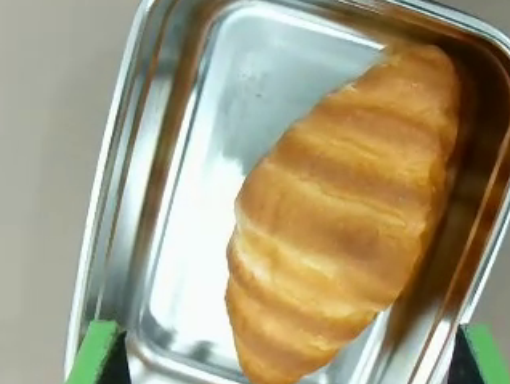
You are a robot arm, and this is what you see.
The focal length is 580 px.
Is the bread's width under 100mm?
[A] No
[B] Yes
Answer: B
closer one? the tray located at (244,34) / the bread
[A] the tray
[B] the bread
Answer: B
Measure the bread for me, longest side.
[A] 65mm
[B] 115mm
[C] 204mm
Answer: B
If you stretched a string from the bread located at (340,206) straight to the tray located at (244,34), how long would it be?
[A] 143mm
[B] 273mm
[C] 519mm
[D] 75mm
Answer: D
